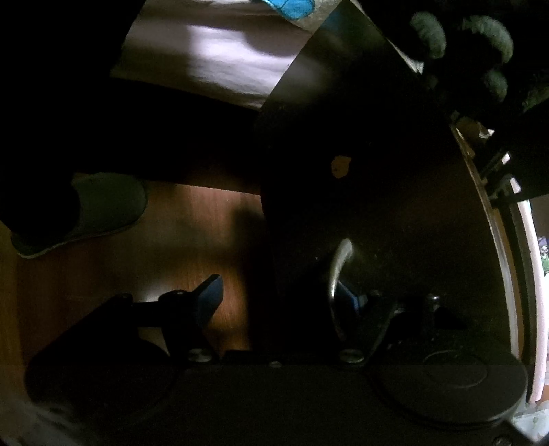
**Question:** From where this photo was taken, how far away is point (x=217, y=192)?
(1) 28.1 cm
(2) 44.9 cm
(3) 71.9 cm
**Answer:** (2) 44.9 cm

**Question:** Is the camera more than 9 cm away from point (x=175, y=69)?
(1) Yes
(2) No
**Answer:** (1) Yes

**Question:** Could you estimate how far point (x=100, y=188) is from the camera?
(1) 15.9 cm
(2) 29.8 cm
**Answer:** (2) 29.8 cm

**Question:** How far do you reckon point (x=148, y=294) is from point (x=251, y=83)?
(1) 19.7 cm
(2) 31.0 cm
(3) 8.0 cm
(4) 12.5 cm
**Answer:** (2) 31.0 cm

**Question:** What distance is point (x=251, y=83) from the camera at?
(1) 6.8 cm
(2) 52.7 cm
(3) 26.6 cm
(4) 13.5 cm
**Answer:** (3) 26.6 cm

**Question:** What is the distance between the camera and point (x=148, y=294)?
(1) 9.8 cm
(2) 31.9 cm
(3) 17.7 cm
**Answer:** (2) 31.9 cm

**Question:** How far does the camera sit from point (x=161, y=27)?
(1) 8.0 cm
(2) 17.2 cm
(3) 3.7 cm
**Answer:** (2) 17.2 cm

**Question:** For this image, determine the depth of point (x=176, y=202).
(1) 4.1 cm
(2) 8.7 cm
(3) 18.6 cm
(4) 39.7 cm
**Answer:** (4) 39.7 cm

